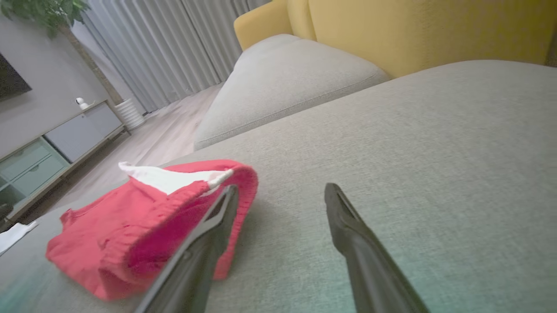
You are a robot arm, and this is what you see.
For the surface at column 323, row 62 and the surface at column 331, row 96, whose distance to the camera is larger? surface at column 323, row 62
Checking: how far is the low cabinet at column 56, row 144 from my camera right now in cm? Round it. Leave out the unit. 181
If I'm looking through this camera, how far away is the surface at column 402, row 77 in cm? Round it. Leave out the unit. 34
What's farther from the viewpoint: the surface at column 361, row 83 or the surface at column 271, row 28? surface at column 271, row 28
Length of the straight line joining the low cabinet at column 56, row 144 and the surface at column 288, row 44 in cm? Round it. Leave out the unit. 215
